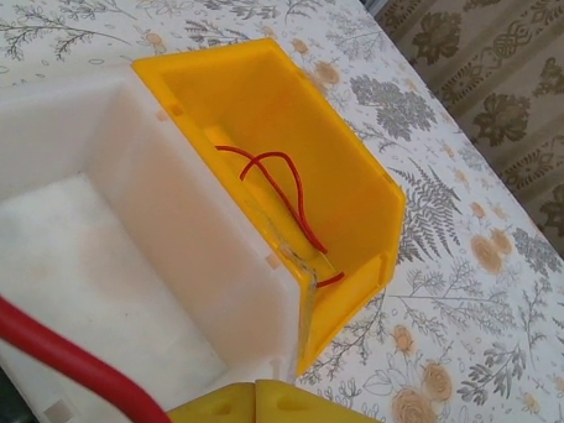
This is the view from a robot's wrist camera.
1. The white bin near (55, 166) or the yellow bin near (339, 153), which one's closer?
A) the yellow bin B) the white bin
B
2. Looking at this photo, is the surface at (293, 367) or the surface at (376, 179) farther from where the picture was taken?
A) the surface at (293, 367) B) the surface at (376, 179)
B
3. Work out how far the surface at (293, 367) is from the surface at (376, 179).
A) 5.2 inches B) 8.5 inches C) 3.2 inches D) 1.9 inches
A
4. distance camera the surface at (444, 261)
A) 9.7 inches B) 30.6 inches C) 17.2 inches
C
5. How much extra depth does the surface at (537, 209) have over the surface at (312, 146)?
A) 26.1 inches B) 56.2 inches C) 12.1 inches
C
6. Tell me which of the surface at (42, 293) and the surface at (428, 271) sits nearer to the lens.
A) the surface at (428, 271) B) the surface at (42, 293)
B
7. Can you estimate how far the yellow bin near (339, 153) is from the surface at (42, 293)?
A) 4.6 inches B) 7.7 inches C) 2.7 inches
B
